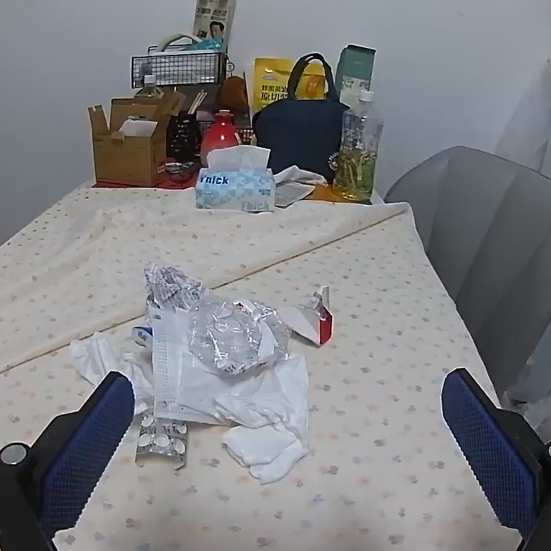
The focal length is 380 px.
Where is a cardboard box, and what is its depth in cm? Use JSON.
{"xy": [128, 161], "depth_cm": 73.4}
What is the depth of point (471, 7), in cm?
91.3
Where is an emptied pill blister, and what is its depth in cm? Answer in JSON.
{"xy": [162, 436], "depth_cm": 24.3}
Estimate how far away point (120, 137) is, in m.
0.713
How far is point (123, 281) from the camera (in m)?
0.443
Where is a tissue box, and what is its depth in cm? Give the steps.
Location: (249, 189)
Endpoints: (195, 189), (275, 190)
Apparent size = √((275 − 195)² + (190 − 189)²) = 80 px
Physical size ≈ 13.5 cm
Distance = focal length × physical size ÷ apparent size = 380 × 13.5 ÷ 80 = 64.1 cm
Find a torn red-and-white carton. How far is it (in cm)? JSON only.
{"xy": [311, 321], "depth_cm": 38.1}
